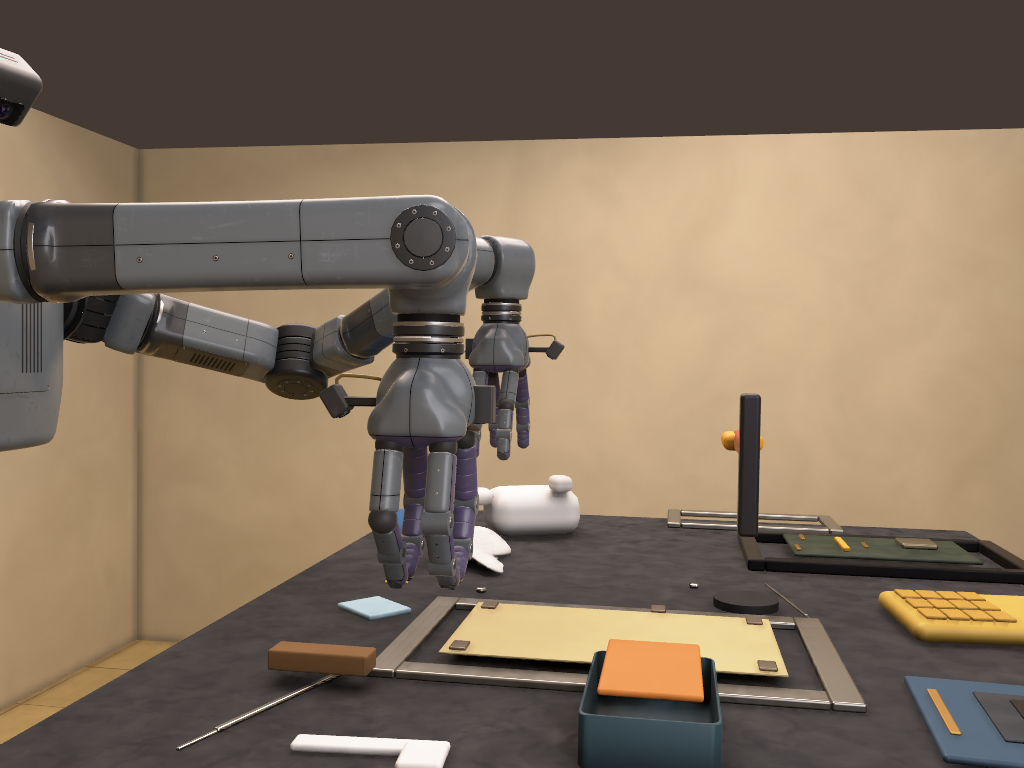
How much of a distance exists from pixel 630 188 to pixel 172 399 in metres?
1.85

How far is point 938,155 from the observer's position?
10.195ft

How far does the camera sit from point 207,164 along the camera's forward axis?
353.5cm

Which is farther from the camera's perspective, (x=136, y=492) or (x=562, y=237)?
(x=136, y=492)

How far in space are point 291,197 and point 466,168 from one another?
2.155 ft

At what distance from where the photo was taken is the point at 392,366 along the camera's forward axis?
786 millimetres

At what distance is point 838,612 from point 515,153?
2.34 metres

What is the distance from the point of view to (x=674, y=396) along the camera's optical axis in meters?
3.27

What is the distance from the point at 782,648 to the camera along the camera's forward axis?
1.16 meters

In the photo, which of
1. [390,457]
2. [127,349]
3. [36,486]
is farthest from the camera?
[36,486]

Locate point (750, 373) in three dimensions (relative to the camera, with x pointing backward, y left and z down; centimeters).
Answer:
(-322.6, -80.4, -3.5)

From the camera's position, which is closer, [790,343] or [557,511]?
[557,511]

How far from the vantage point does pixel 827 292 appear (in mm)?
3177

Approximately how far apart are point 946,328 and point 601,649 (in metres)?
2.46

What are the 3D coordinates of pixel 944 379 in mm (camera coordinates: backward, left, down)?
(-3123, -1411, -15)

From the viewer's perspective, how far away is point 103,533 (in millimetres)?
3408

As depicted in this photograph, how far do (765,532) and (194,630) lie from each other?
2.52 m

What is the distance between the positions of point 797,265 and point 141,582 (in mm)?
2655

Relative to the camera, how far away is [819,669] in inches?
41.50

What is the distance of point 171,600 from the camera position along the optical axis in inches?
141.99

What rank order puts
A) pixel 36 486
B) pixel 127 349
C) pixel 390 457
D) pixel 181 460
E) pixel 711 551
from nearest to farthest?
pixel 390 457
pixel 127 349
pixel 711 551
pixel 36 486
pixel 181 460

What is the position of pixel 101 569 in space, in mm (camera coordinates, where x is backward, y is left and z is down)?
(-3401, 1458, 659)

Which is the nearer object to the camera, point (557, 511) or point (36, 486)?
point (557, 511)
